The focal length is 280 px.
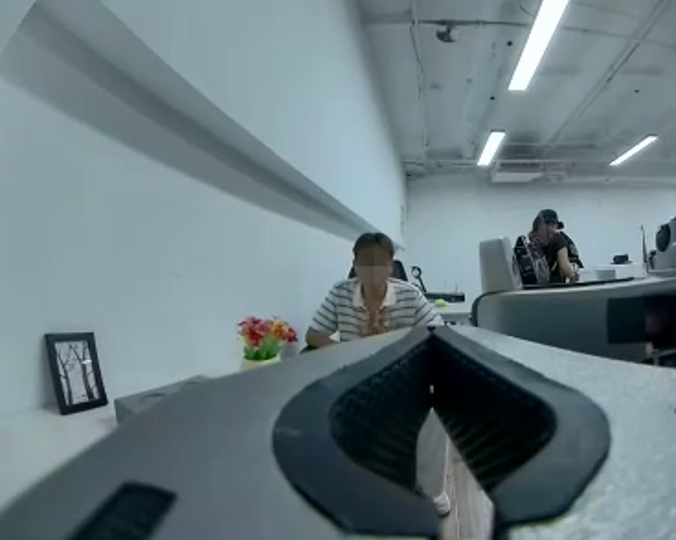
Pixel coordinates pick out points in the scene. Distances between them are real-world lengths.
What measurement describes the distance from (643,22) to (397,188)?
3567mm

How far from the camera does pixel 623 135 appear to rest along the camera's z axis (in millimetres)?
2469

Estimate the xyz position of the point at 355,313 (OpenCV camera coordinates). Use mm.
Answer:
(78, 203, 1351)

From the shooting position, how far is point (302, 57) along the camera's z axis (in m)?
1.003

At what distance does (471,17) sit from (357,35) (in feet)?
3.317

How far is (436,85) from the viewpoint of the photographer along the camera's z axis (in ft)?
8.155

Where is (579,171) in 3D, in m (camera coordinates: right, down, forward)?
(4.151, -1.527, 3.407)

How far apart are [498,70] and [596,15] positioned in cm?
115.7

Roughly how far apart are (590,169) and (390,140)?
12.471 ft

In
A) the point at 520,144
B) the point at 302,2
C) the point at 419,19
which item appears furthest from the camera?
the point at 520,144

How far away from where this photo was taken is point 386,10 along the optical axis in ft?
5.000

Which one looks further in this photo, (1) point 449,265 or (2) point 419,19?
(1) point 449,265

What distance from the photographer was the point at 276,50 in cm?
83.0

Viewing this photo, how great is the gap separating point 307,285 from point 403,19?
2.128 m

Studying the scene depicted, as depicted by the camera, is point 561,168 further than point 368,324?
Yes

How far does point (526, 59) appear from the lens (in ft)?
4.731

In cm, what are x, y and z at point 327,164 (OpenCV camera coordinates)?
(-7.1, -54.4, 140.9)

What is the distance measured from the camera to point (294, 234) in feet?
4.878

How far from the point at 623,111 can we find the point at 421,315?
4.053 meters

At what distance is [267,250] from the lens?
126.7cm

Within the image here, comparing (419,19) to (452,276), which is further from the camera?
(452,276)

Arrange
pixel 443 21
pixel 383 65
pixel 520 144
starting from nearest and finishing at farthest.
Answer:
pixel 443 21
pixel 383 65
pixel 520 144

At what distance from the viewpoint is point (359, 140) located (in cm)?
190.8
